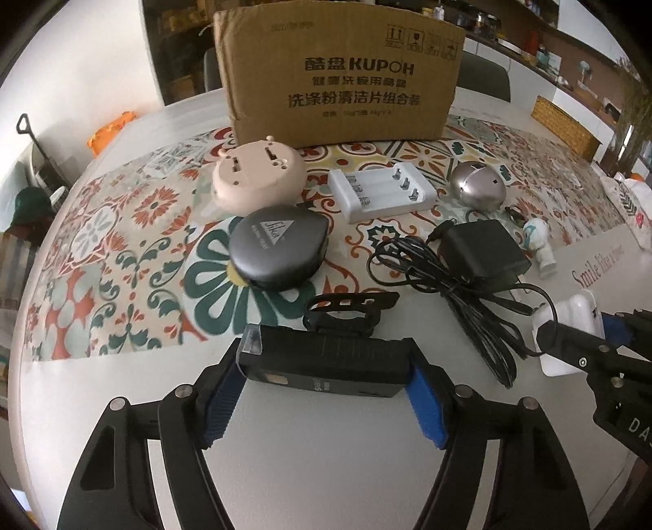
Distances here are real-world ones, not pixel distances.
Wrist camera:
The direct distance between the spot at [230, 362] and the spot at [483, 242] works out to 15.1 cm.
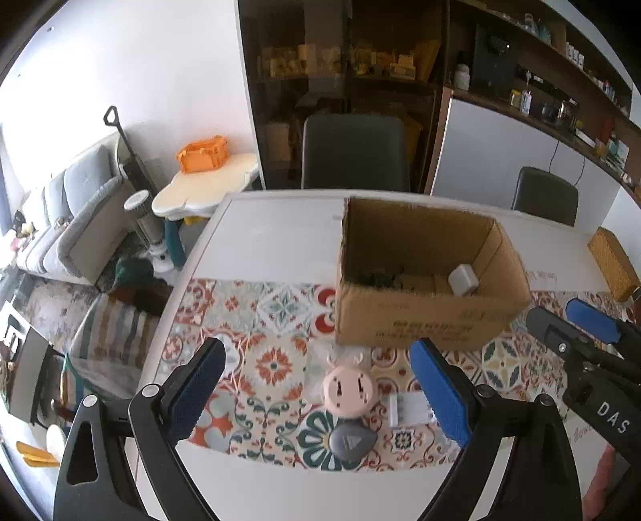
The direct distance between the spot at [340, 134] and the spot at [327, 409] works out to 82.4 cm.
